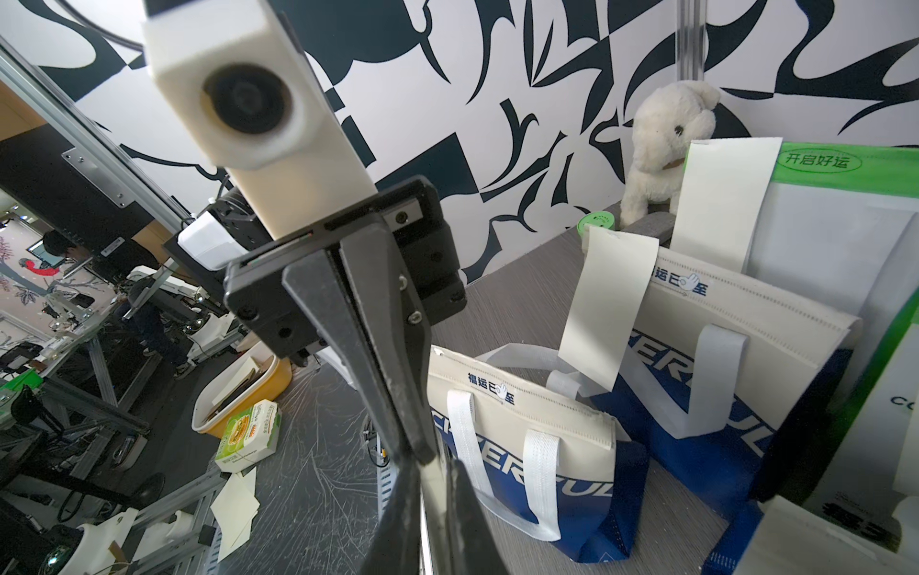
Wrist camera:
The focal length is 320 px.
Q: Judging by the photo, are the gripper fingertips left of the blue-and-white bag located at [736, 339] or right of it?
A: Left.
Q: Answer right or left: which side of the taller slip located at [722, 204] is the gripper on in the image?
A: Left.
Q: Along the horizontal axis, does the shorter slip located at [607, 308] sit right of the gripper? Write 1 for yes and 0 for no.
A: 1
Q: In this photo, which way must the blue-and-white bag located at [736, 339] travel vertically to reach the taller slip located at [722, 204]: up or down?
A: Up.
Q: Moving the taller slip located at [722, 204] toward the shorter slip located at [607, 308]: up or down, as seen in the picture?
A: Down.
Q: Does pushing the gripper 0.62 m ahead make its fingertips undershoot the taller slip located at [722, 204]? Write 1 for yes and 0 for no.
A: 0
